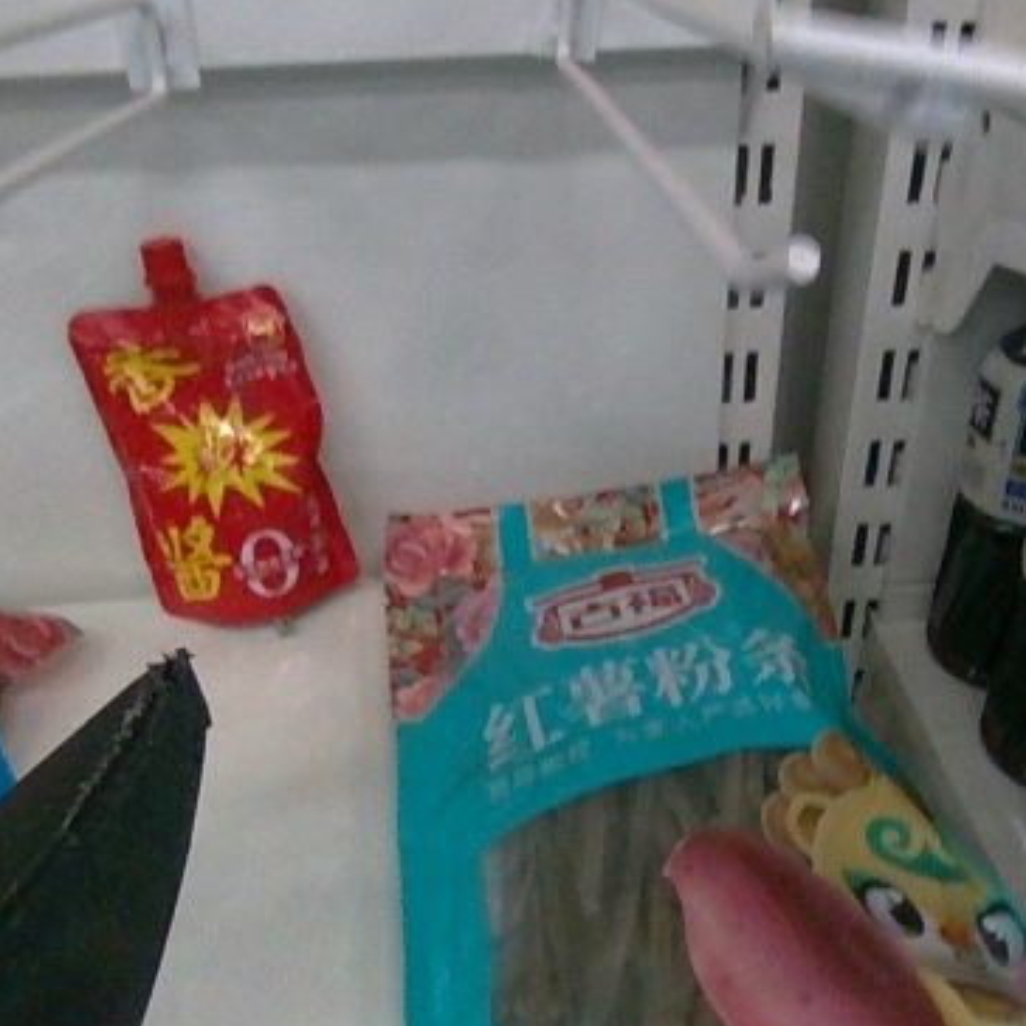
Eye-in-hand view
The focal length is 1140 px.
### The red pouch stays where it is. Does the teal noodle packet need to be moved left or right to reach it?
left

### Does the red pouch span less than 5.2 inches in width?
yes

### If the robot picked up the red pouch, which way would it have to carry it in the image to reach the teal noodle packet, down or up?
down

